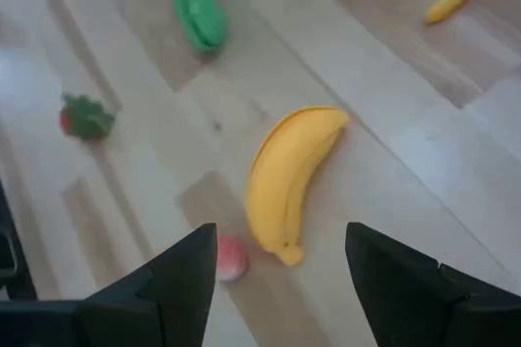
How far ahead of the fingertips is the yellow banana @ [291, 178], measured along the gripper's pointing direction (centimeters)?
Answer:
around 7.3 cm
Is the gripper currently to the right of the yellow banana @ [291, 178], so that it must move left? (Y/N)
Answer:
N
